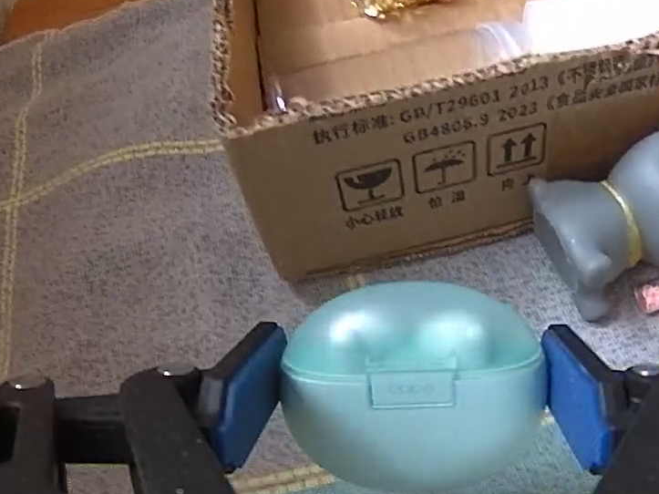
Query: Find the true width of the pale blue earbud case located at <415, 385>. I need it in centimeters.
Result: 5.4 cm.
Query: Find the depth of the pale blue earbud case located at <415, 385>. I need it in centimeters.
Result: 12.8 cm.
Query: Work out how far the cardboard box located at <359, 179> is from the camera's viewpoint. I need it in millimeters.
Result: 207 mm.
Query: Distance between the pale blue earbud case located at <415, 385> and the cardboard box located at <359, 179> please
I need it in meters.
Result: 0.090 m.
